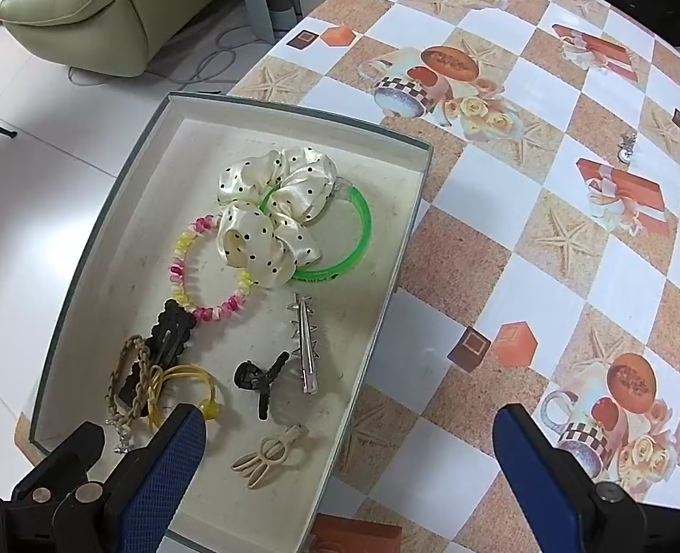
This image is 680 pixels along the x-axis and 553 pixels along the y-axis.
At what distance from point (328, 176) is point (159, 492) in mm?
207

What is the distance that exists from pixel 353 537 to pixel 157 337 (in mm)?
187

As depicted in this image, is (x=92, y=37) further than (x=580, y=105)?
Yes

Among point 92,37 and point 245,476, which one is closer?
point 245,476

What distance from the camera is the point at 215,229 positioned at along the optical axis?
276mm

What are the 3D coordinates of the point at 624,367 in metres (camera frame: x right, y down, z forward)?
(0.209, 0.064, 0.235)

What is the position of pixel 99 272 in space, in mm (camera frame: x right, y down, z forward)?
(-183, -6, 266)

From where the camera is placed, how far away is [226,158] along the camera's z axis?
29.4 cm

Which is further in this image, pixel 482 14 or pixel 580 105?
pixel 482 14

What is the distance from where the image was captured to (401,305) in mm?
260

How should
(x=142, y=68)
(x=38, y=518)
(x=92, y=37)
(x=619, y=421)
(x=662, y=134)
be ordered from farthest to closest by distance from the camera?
(x=142, y=68), (x=92, y=37), (x=662, y=134), (x=619, y=421), (x=38, y=518)

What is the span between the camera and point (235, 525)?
0.224m

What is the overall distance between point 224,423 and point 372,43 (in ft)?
1.103

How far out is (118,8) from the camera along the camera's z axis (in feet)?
2.122

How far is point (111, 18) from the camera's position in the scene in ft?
2.190

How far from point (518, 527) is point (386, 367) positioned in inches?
5.85

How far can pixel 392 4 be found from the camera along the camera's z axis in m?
0.337

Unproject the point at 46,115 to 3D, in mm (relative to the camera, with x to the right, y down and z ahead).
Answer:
(-1070, -607, 1088)

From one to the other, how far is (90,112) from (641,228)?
1425 millimetres

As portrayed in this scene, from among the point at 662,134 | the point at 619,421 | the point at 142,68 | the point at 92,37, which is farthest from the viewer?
the point at 142,68

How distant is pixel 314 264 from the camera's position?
0.869ft

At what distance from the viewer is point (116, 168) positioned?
38.77 inches

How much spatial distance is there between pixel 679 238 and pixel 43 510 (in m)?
0.425
